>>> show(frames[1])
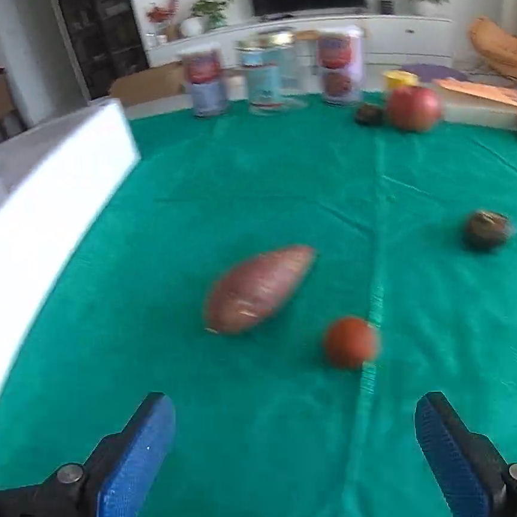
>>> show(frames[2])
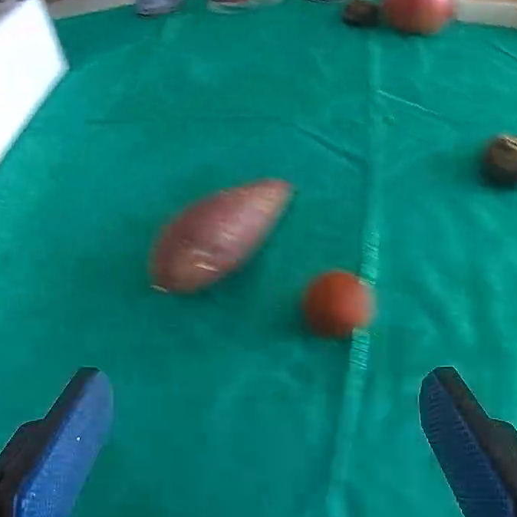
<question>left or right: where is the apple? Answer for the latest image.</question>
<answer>right</answer>
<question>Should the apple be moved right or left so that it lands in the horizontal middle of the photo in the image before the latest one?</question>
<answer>left</answer>
